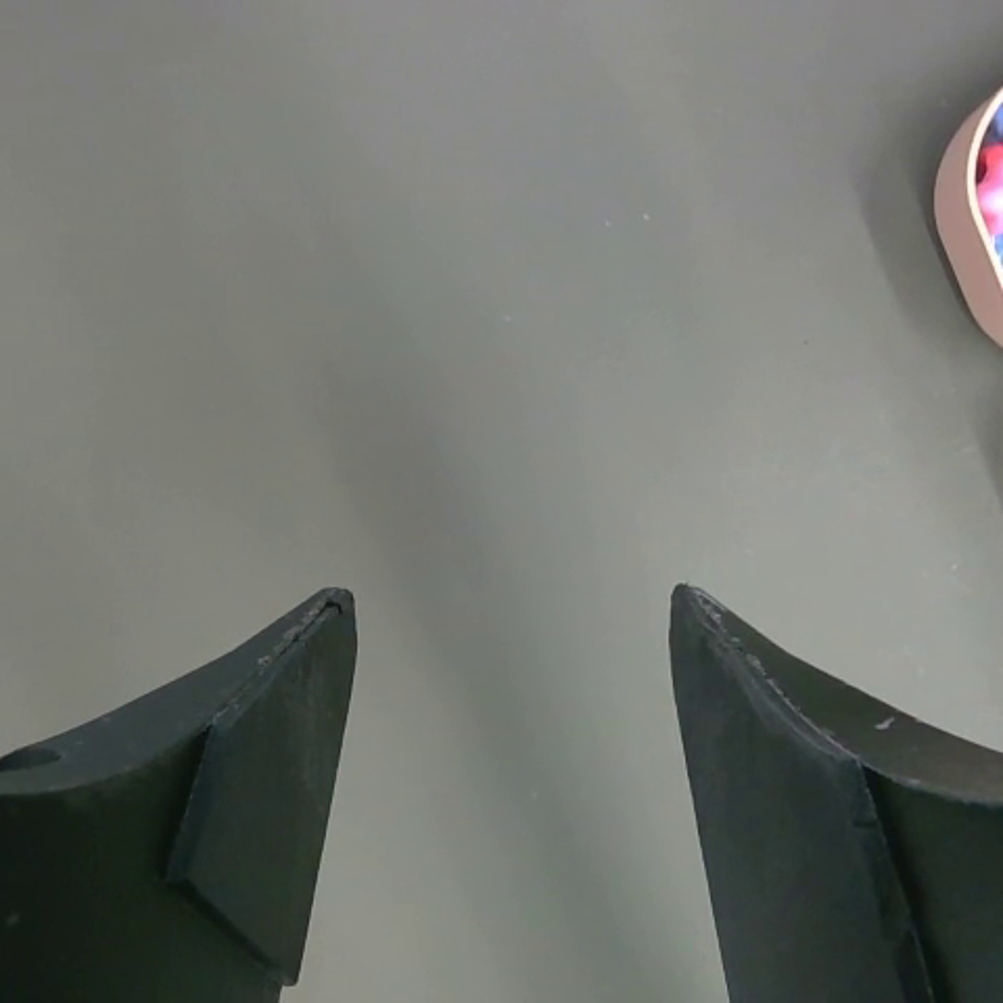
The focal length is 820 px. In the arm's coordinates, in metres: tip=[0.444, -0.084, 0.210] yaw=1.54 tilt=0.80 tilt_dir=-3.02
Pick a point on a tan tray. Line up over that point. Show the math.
Tan tray: pixel (955, 193)
Where the gripper would land: (590, 511)
Gap right in the picture ≈ 0.123 m
Gap up in the picture ≈ 0.110 m
Picture right, in the arm's axes = (cos(yaw), sin(yaw)) = (cos(1.54), sin(1.54)) = (0.031, 1.000)
Picture up, in the arm's axes = (-sin(yaw), cos(yaw)) = (-1.000, 0.031)
Move = gap right × picture right + gap up × picture up = 0.123 × (0.031, 1.000) + 0.110 × (-1.000, 0.031) = (-0.106, 0.126) m
New position = tip + move = (0.444, -0.084) + (-0.106, 0.126) = (0.338, 0.042) m
Length of the move = √((-0.106)² + 0.126²) = 0.165 m
Already lined up (within 0.02 m)? 0.165 ≥ 0.02, so no
